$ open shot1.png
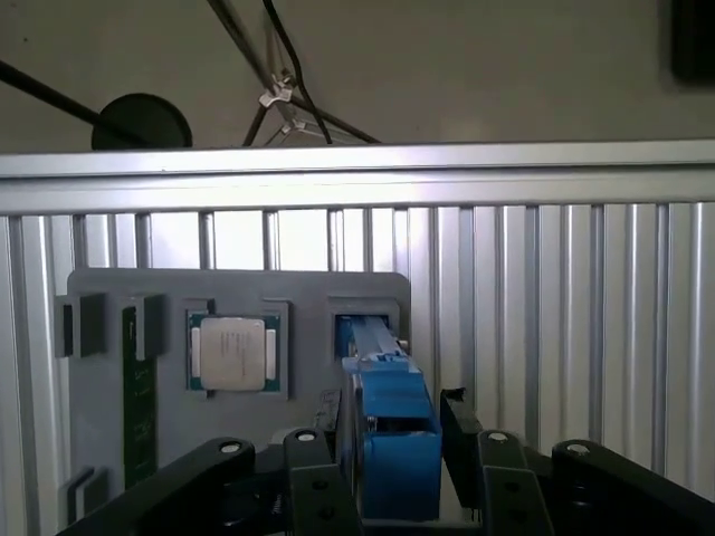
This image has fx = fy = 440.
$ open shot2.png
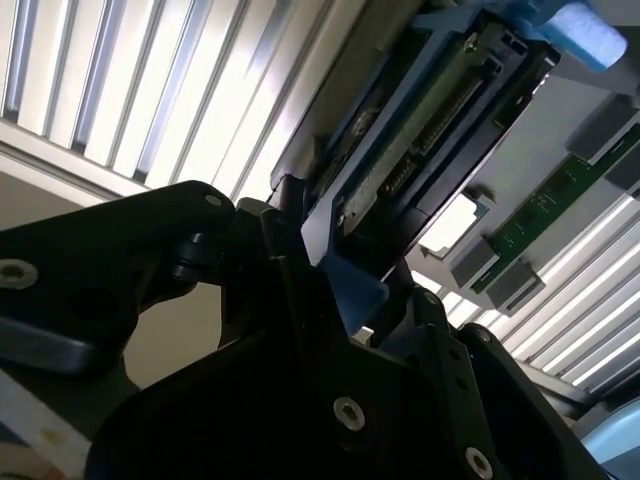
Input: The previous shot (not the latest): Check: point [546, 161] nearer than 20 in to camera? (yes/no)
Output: Yes
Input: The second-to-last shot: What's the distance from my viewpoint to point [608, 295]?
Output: Around 10.6 in
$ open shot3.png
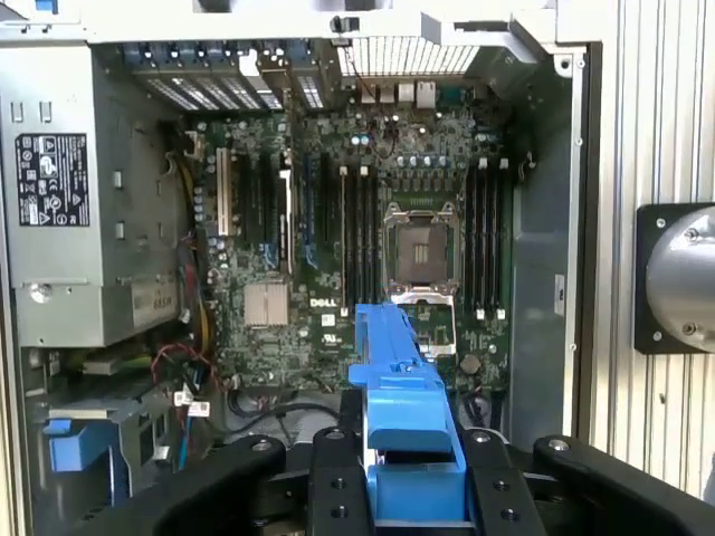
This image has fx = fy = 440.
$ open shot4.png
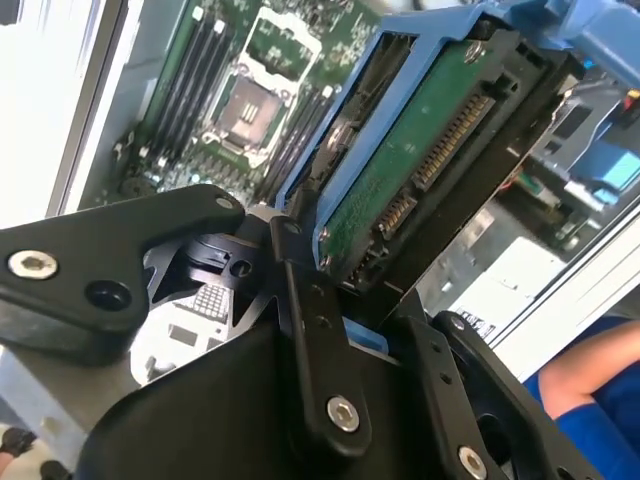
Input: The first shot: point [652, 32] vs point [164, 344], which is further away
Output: Point [652, 32]
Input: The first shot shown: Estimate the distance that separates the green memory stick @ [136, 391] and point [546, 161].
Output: Around 10.9 in
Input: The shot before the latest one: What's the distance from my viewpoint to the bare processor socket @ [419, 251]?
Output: Around 17.6 in
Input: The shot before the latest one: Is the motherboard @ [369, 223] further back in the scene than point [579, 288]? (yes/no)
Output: Yes
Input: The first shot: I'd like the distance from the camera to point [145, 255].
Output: Around 10.6 in
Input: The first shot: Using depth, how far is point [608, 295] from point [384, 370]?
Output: Around 8.0 in
